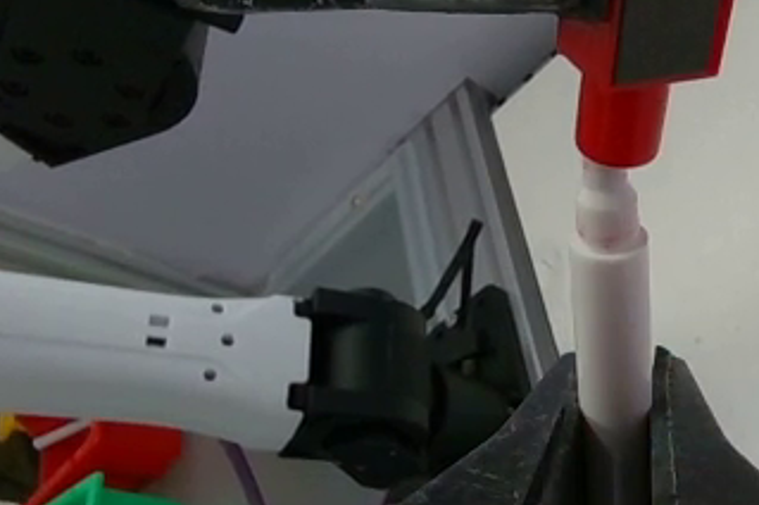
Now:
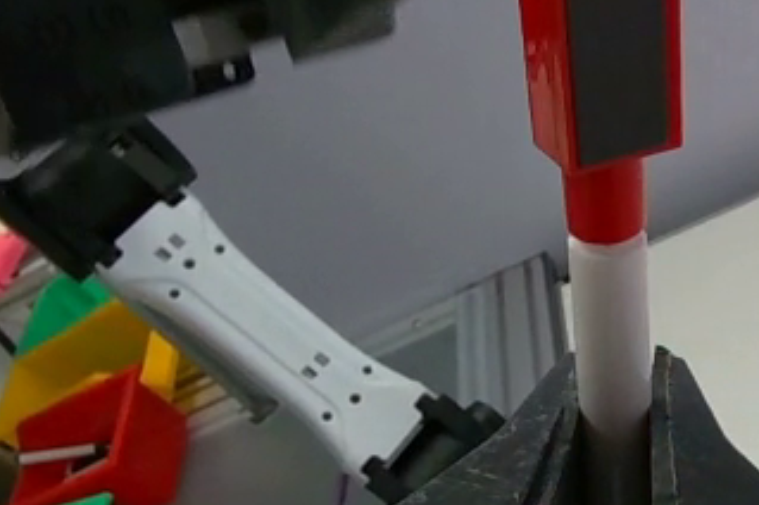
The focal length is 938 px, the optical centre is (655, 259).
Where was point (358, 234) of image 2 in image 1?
[245, 125]
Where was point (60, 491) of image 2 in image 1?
[63, 474]
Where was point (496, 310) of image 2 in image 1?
[430, 163]
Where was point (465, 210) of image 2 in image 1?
[350, 61]
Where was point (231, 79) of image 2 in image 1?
moved
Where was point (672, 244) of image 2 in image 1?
hidden
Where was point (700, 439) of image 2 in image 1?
on the gripper
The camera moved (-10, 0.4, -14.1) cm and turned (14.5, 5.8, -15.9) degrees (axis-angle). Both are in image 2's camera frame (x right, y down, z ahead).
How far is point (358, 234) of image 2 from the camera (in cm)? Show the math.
Match in image 1: (245, 125)
Lens distortion: small
With the camera's turn undone = (245, 125) rotated by (-14.5, -5.8, 15.9) degrees = (159, 236)
Disparity in x = 159 - 358 = -199 px
Pixels from centre = 159 - 655 = -496 px
Depth = (focal length × move right - pixels from centre × move ahead) / disparity = (938 × (-10) - (-496) × (-14.1)) / (-199) = (-9380 - 6993.6) / (-199) = -16373.6 / (-199) = 82.3 cm
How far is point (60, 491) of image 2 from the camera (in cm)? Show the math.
Match in image 1: (63, 474)
Lens distortion: too large to triangulate
Estimated depth ≈ 78.8 cm
